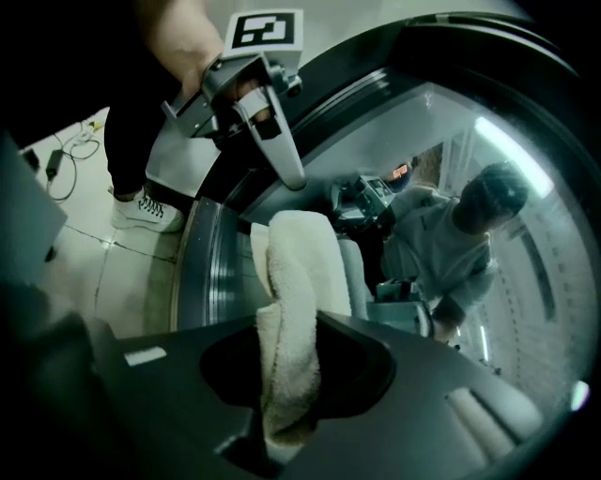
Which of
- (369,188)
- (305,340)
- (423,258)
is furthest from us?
(423,258)

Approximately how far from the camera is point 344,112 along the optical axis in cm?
27.2

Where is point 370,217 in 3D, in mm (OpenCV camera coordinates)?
(144, -44, 279)

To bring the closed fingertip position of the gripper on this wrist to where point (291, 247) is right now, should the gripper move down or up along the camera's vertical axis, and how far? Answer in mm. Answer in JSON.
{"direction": "up", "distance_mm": 47}

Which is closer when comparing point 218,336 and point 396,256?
point 218,336

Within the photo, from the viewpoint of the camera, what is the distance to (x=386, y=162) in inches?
17.92

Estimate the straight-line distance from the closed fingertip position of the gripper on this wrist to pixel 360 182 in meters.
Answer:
0.282

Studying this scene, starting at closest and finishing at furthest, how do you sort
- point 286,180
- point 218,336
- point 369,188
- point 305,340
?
point 218,336
point 305,340
point 286,180
point 369,188

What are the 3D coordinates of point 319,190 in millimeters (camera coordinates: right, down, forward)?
(70, -187, 528)

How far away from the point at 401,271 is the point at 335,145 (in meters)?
0.467

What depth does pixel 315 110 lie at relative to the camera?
0.258 metres

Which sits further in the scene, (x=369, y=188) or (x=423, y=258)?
(x=423, y=258)

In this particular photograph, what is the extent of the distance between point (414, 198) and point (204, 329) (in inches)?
26.22

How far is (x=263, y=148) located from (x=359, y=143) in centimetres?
38.6

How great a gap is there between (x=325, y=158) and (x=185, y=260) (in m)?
0.477

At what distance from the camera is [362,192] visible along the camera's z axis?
28.3cm

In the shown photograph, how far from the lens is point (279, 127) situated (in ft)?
0.348

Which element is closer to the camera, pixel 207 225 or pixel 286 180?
pixel 286 180

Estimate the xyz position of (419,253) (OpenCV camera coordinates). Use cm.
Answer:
(42.2, 5.2, 42.3)

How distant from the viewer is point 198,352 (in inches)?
1.46

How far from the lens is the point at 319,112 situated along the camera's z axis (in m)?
0.265

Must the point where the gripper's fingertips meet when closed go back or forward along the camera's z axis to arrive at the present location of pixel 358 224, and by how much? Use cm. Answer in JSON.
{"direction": "forward", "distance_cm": 16.9}

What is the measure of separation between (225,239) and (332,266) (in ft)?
1.331

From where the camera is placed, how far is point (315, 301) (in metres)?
0.093

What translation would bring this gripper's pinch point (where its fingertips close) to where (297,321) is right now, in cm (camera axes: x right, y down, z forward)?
(0.4, 0.0, -2.2)

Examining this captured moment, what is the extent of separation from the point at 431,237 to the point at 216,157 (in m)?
0.710

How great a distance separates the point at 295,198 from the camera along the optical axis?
0.535 meters
